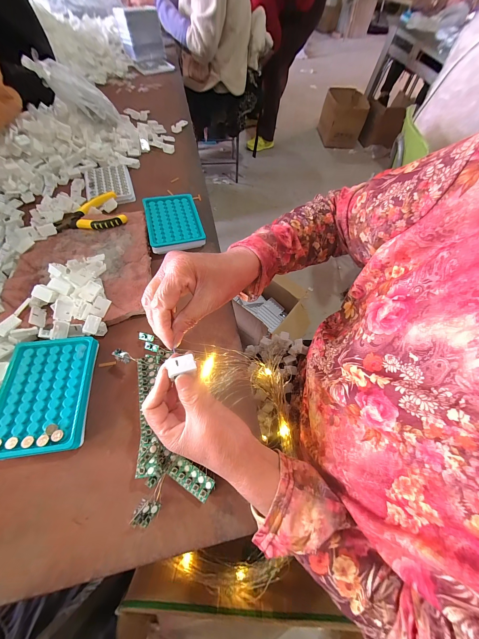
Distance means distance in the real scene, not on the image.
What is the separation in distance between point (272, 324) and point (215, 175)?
1.29 m

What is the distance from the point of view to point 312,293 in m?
1.29

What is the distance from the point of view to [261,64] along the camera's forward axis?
57.03 inches

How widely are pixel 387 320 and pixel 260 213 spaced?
159.2 centimetres

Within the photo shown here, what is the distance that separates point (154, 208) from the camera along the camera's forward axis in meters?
0.44

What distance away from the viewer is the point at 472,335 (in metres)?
0.15

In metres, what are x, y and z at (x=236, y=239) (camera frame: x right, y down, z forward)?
(-0.023, -0.540, 1.545)

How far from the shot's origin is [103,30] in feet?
3.07

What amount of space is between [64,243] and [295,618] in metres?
0.73

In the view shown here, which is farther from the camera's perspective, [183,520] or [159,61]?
[159,61]

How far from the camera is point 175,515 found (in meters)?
0.24

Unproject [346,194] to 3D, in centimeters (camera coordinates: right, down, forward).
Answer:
(14.3, -16.7, 30.7)

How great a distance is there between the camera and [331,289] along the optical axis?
51.20 inches

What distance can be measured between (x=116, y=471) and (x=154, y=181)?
21.58 inches

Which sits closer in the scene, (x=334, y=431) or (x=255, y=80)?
(x=334, y=431)

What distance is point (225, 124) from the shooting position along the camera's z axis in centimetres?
147.6

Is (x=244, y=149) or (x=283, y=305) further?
(x=244, y=149)

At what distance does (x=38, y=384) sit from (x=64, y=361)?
0.118ft

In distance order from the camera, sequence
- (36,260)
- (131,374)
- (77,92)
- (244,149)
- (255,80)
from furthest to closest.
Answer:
(244,149)
(255,80)
(77,92)
(36,260)
(131,374)

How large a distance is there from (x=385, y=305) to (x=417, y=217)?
0.09 meters

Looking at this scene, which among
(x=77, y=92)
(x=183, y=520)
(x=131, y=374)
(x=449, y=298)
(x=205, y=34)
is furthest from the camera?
(x=205, y=34)

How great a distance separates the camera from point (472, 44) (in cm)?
78.3

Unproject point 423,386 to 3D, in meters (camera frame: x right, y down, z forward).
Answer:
(0.140, 0.051, 0.176)
